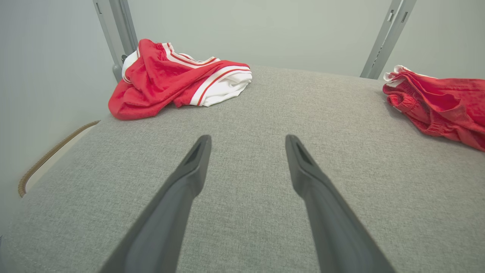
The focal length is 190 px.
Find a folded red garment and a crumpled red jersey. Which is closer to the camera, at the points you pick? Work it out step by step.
Folded red garment: pixel (440, 105), depth ≈ 25.8 cm
Crumpled red jersey: pixel (166, 85), depth ≈ 30.2 cm
Comparison: 25.8 < 30.2
Closer to the camera: folded red garment
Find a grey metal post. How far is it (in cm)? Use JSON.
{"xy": [121, 30], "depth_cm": 74.6}
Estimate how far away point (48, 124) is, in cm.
48.2
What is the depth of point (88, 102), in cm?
61.3
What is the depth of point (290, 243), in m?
0.169
